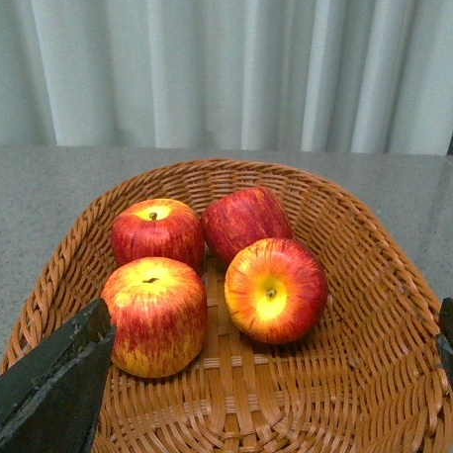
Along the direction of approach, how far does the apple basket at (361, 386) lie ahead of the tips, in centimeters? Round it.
8 centimeters or so.
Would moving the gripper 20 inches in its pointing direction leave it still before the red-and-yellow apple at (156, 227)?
Nope.
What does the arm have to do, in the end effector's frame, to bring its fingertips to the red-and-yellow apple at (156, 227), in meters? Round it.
Move the gripper 0.06 meters to the left, 0.08 meters down and 0.17 meters forward.
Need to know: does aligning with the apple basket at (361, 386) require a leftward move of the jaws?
Nope.
